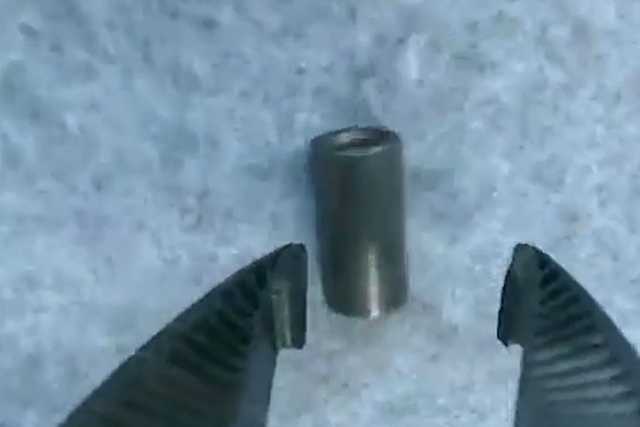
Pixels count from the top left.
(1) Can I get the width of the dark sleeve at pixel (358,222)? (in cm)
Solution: I'd estimate 1.8 cm.
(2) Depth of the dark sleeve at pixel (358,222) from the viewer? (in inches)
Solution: 4.9 in.
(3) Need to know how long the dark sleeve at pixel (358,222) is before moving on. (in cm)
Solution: Around 3.8 cm long.
